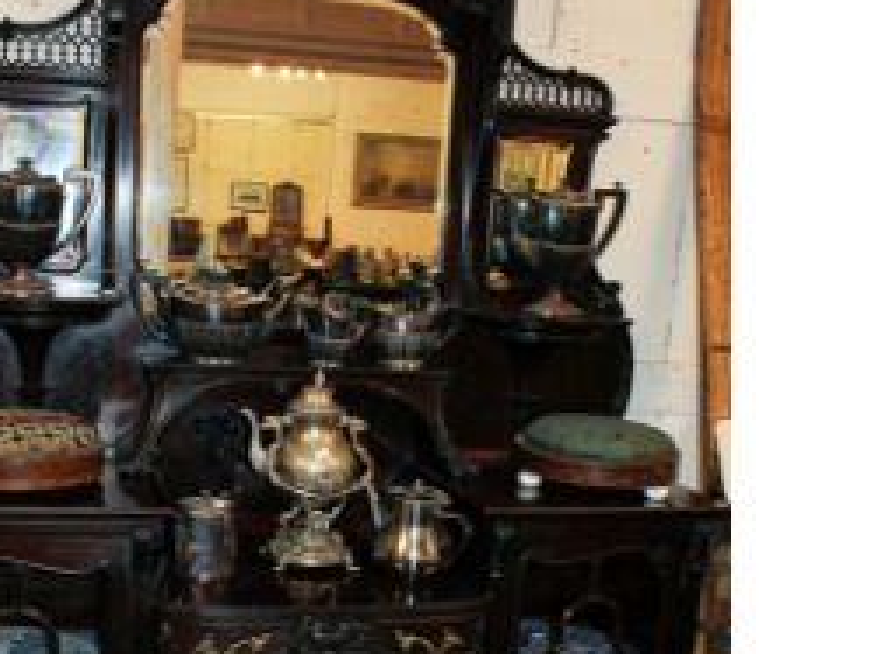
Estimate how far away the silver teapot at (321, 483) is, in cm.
179.1
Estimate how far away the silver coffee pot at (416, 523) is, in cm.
179.6
